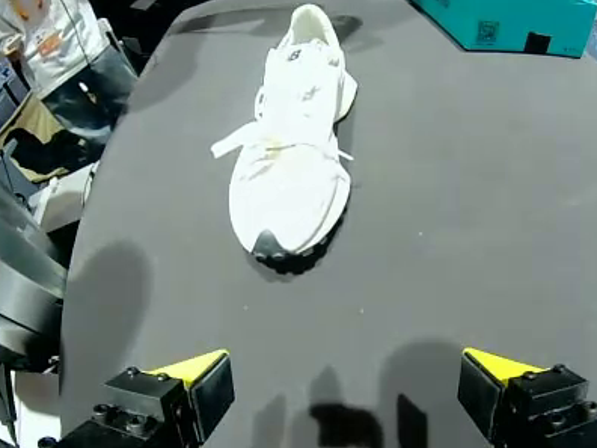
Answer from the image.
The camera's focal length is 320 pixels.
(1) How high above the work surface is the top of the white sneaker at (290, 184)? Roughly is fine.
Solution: 4 in
